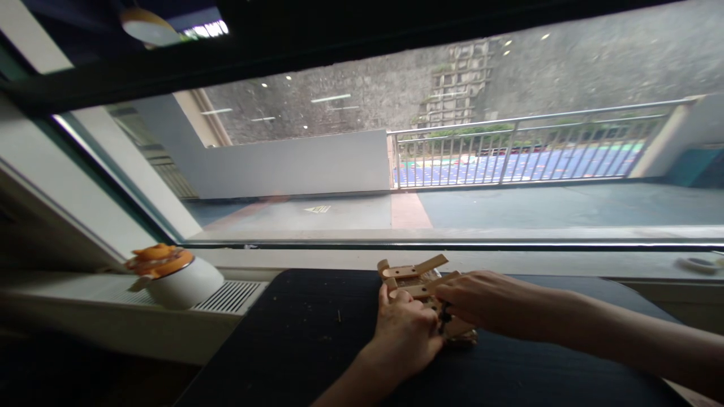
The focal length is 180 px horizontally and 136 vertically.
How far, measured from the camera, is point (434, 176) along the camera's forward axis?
276.8 centimetres

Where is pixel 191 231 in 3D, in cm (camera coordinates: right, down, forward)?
(-80.3, 18.5, 82.6)

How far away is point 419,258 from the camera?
483 mm

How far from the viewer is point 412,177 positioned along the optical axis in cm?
282.1

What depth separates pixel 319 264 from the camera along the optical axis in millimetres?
516

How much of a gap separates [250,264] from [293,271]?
187mm

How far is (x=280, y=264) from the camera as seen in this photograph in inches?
21.58

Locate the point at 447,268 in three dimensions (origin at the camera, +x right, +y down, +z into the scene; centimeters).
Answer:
(21.9, 22.9, 46.0)

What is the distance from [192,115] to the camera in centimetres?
256.9

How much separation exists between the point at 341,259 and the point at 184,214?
0.810 m

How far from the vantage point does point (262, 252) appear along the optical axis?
0.627 m

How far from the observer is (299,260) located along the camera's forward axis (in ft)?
1.800

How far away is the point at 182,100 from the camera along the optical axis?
2348mm

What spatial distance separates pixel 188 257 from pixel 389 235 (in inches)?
22.18

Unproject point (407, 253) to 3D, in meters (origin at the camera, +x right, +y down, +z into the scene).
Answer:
(0.134, 0.206, 0.528)
